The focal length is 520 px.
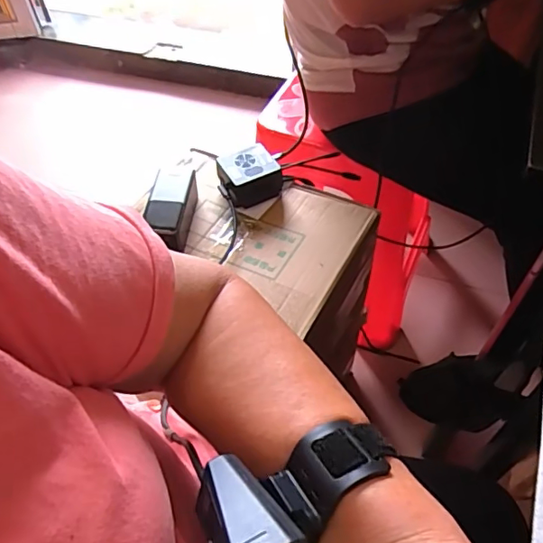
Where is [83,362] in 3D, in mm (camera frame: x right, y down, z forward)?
(-85, 41, 239)

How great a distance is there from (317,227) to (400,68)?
247 millimetres

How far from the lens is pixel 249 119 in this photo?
5.837 ft

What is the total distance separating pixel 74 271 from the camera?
237mm

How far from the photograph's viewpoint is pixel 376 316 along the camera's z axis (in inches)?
44.55

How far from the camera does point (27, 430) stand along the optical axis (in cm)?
19.2

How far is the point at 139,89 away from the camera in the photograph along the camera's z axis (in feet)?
6.085

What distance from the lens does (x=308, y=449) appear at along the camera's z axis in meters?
0.248

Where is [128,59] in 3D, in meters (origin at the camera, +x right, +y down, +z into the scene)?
(-0.489, -0.728, 1.816)

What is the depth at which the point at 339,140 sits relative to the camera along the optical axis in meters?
0.817

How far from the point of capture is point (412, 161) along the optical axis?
2.685 ft

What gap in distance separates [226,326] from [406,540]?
152 mm

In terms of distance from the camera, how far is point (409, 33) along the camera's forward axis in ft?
2.356

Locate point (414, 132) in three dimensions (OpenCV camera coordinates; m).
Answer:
(0.216, -0.210, 0.779)

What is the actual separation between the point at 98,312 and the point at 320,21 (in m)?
0.627

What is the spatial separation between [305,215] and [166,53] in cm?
131.3

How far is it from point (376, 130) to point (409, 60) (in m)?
0.111

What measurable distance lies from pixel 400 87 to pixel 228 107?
114.9 cm
